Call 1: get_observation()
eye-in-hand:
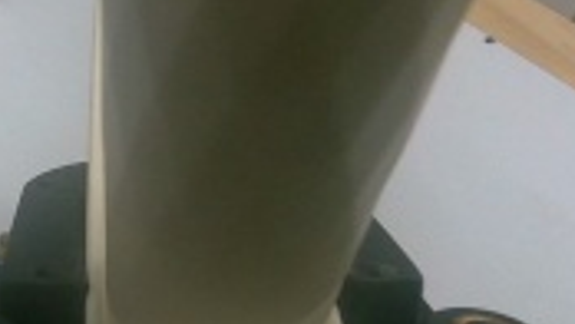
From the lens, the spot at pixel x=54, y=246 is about 8.4 centimetres away.
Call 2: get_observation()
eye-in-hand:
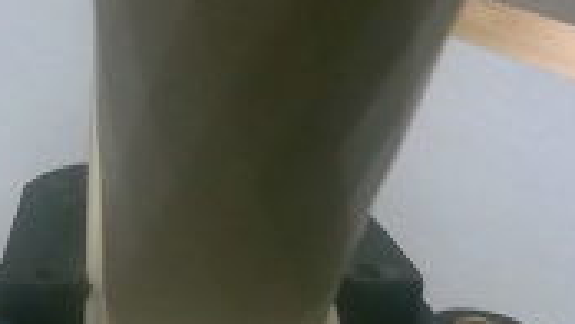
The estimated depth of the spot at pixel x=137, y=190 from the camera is 6.5 centimetres.
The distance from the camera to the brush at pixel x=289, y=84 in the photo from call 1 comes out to 5.4 centimetres.
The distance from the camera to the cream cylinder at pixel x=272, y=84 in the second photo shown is 5.5 centimetres.
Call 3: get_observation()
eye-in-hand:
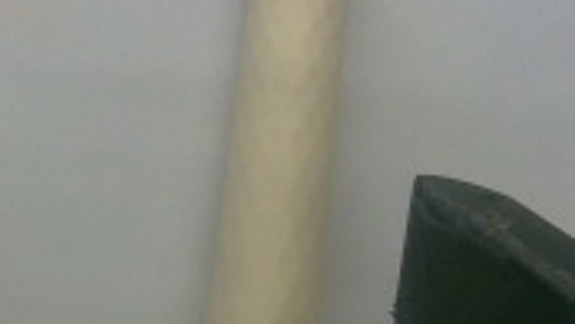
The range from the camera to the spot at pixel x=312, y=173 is 15.6 centimetres.
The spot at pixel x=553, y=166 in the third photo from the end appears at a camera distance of 27.6 centimetres.
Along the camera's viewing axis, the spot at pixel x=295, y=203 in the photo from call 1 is 6.3 centimetres out.
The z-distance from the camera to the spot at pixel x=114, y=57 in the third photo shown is 18.3 centimetres.
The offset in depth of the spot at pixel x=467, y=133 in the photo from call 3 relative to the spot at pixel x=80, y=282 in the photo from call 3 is 3.4 centimetres.
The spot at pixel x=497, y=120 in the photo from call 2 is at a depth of 31.2 centimetres.
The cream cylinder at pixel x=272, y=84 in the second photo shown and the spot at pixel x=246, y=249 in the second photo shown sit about 1.8 centimetres from each other.
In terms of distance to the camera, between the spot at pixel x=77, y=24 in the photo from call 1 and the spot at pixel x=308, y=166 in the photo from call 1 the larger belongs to the spot at pixel x=77, y=24 in the photo from call 1.
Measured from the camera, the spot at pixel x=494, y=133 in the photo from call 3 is 18.0 centimetres away.
